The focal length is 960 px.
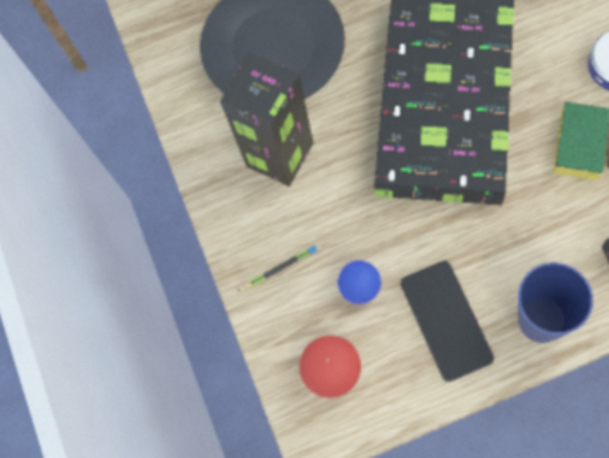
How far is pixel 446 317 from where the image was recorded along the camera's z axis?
4.013 ft

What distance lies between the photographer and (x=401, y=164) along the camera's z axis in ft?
4.092

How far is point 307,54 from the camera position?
53.67 inches

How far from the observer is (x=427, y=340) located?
1217mm

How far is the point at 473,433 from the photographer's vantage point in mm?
1975

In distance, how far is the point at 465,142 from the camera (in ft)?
4.097

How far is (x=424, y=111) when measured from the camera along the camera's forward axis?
1.268 metres

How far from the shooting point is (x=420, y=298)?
1234 millimetres

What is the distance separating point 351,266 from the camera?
121.2 centimetres
